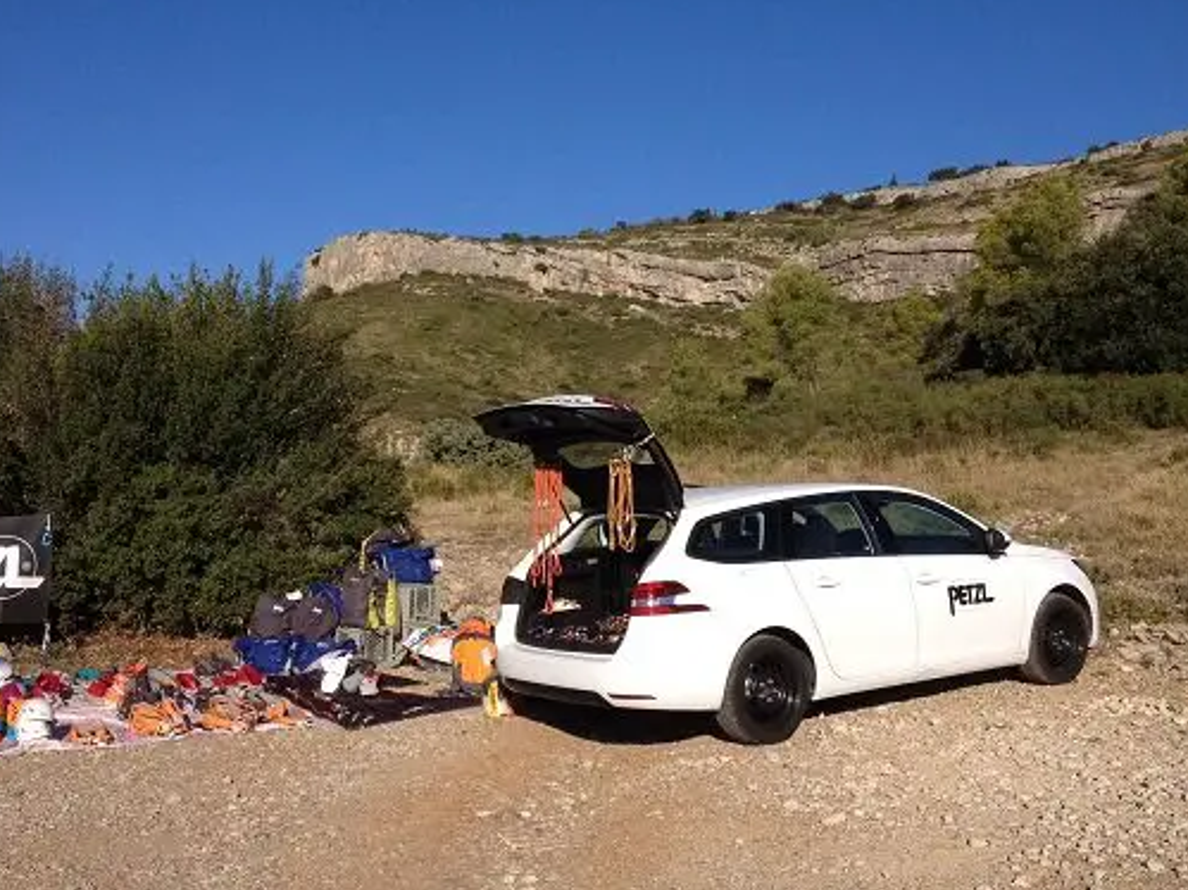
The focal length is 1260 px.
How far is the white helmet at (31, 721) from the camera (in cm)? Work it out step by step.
Endpoints: (34, 697), (34, 744)
True span ≈ 30.0 cm
Apparent span = 744 - 697 = 47 px
Distance = focal length × true span / apparent span = 1260 × 30.0 / 47 = 804.3 cm
